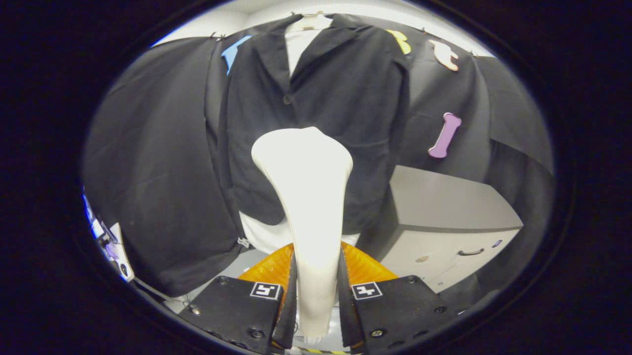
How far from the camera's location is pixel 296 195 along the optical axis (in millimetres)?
129

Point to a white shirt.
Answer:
(299, 47)

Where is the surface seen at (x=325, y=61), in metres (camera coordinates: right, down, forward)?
(0.010, -0.256, 0.217)

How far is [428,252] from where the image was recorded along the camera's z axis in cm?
22.7

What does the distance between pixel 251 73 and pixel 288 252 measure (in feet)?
1.227

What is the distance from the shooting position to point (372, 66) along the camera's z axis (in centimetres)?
21.2

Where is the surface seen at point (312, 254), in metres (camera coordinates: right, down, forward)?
(-0.006, 0.064, 0.107)

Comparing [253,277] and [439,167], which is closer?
[253,277]

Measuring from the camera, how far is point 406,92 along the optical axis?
0.242m

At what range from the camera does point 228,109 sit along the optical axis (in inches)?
10.98

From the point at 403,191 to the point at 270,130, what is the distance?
1.072 feet

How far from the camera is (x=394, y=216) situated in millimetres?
264

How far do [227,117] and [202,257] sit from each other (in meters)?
1.299

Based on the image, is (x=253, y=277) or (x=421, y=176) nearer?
(x=253, y=277)

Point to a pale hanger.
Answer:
(308, 22)

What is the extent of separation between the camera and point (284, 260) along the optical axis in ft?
0.331

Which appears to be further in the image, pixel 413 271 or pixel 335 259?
pixel 413 271

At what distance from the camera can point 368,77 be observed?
22.4cm

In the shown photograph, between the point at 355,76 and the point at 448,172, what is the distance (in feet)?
2.751
